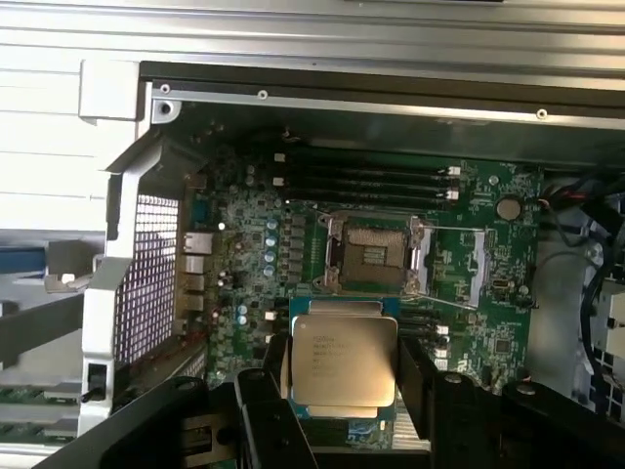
Where along the depth axis is the surface at (415, 355), counting from the camera, in cm? Digits only.
Answer:
12.5
Please give distance of the surface at (415, 355) from the cpu at (344, 362). Measure in cm. Digits only.
Answer:
2.6
Work out how far the cpu at (344, 362) is from the camera's viewpoint. Measure in cm. Digits only.
Answer:
13.8
